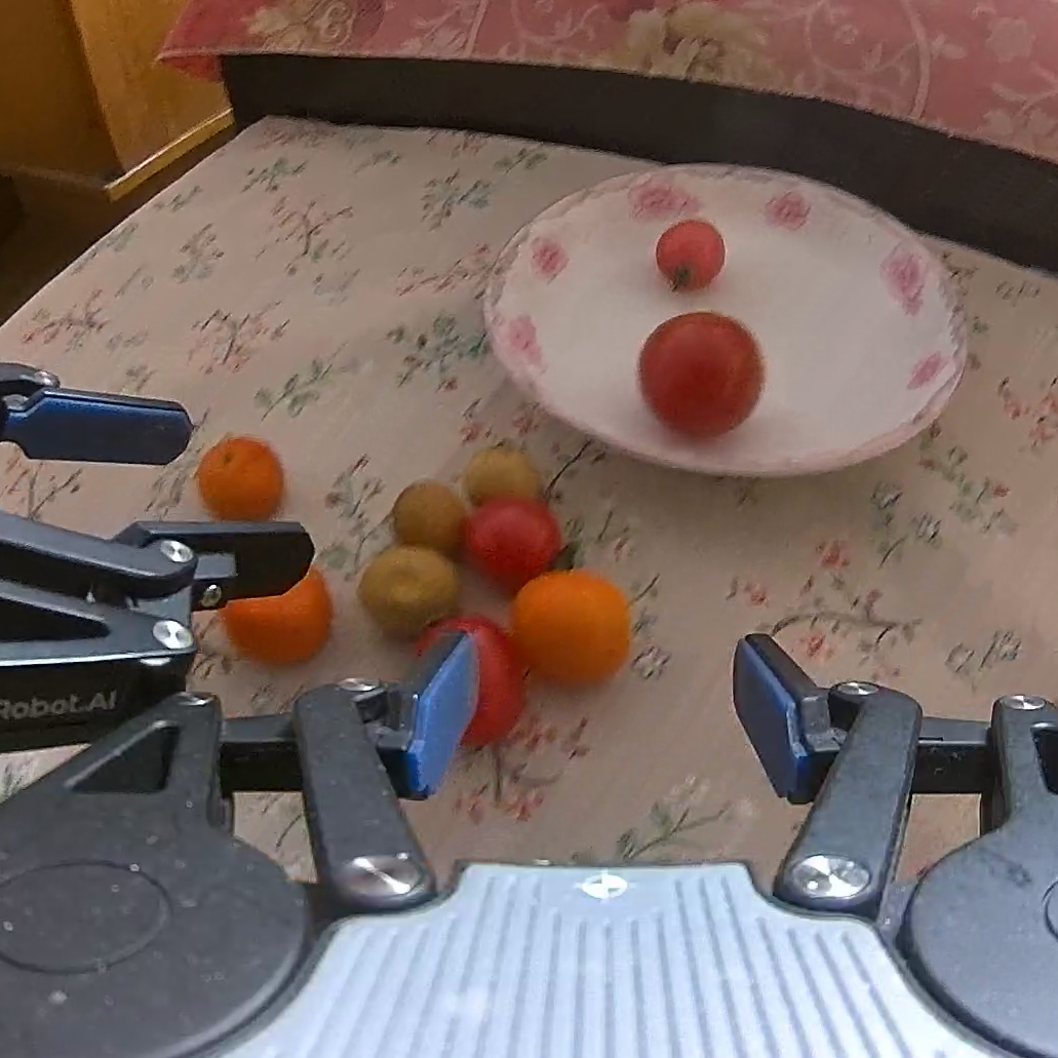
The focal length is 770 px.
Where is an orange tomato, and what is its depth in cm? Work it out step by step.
Pixel: (571, 618)
Opposite edges: (512, 627), (629, 627)
Size in the image = 629 − 512 = 117 px
Actual size ≈ 3.2 cm
Distance = focal length × actual size ÷ size in the image = 770 × 3.2 ÷ 117 = 21.1 cm
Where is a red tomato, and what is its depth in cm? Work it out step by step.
Pixel: (701, 373)
Opposite edges: (638, 375), (763, 375)
Size in the image = 763 − 638 = 125 px
Actual size ≈ 4.1 cm
Distance = focal length × actual size ÷ size in the image = 770 × 4.1 ÷ 125 = 25.3 cm
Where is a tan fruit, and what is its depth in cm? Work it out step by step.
Pixel: (410, 585)
Opposite edges: (386, 550), (431, 621)
Size in the image = √((431 − 386)² + (621 − 550)²) = 84 px
Actual size ≈ 2.5 cm
Distance = focal length × actual size ÷ size in the image = 770 × 2.5 ÷ 84 = 22.9 cm
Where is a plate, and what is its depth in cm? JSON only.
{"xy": [850, 307], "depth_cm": 30.3}
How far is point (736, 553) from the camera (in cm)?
24.0
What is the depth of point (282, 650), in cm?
20.5
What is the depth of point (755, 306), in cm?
30.9
